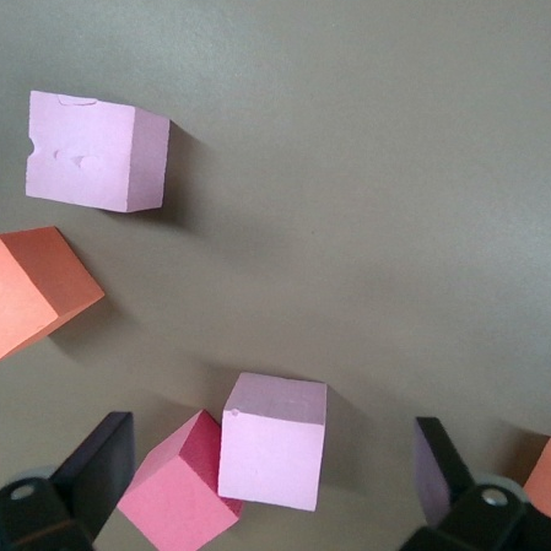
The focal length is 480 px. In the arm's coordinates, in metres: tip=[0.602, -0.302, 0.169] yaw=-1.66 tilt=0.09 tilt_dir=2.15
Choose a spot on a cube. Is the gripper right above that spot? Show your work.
Cube: at (274, 415)
Going straight down, the gripper lands at: (307, 313)
Error right in the picture ≈ -0.019 m
Error up in the picture ≈ -0.051 m
Picture right, in the arm's axes = (cos(yaw), sin(yaw)) = (cos(-1.66), sin(-1.66)) = (-0.089, -0.996)
Picture up, in the arm's axes = (-sin(yaw), cos(yaw)) = (0.996, -0.089)
Move = error right × picture right + error up × picture up = -0.019 × (-0.089, -0.996) + (-0.051) × (0.996, -0.089) = (-0.049, 0.023) m
Target = tip + move = (0.602, -0.302) + (-0.049, 0.023) = (0.553, -0.279) m
Length of the move = √((-0.049)² + 0.023²) = 0.054 m
Lined up (within 0.02 m)? 0.054 ≥ 0.02, so no
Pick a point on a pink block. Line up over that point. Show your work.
Pink block: at (100, 152)
Going straight down, the gripper lands at: (307, 313)
Error right in the picture ≈ -0.112 m
Error up in the picture ≈ 0.110 m
Picture right, in the arm's axes = (cos(yaw), sin(yaw)) = (cos(-1.66), sin(-1.66)) = (-0.089, -0.996)
Picture up, in the arm's axes = (-sin(yaw), cos(yaw)) = (0.996, -0.089)
Move = error right × picture right + error up × picture up = -0.112 × (-0.089, -0.996) + 0.110 × (0.996, -0.089) = (0.120, 0.102) m
Target = tip + move = (0.602, -0.302) + (0.120, 0.102) = (0.722, -0.200) m
Length of the move = √(0.120² + 0.102²) = 0.157 m
Lined up before moving (within 0.02 m)? 0.157 ≥ 0.02, so no
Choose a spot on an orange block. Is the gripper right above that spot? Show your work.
Orange block: at (23, 284)
Going straight down, the gripper lands at: (307, 313)
Error right in the picture ≈ -0.168 m
Error up in the picture ≈ 0.034 m
Picture right, in the arm's axes = (cos(yaw), sin(yaw)) = (cos(-1.66), sin(-1.66)) = (-0.089, -0.996)
Picture up, in the arm's axes = (-sin(yaw), cos(yaw)) = (0.996, -0.089)
Move = error right × picture right + error up × picture up = -0.168 × (-0.089, -0.996) + 0.034 × (0.996, -0.089) = (0.049, 0.164) m
Target = tip + move = (0.602, -0.302) + (0.049, 0.164) = (0.651, -0.138) m
Length of the move = √(0.049² + 0.164²) = 0.171 m
Lined up (within 0.02 m)? 0.171 ≥ 0.02, so no
